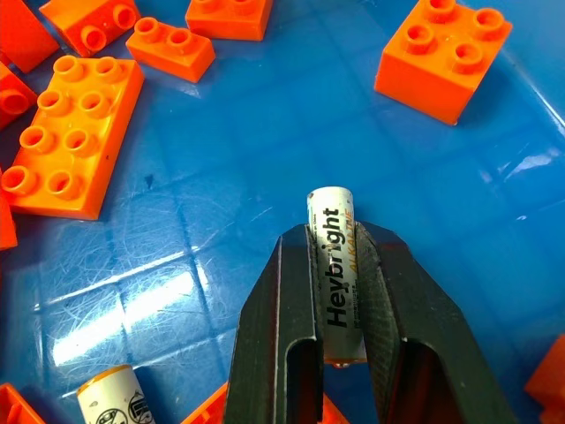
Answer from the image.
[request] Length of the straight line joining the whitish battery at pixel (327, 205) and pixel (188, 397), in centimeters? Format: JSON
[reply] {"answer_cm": 6.8}
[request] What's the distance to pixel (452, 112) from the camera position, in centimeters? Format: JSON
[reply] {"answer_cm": 12.0}
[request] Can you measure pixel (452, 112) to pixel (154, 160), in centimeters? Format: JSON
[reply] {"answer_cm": 10.7}
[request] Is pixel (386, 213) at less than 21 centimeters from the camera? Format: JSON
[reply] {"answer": true}
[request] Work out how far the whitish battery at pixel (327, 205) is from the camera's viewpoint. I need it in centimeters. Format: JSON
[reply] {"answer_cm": 10.0}
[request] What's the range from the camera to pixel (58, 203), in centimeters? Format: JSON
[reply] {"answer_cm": 11.3}
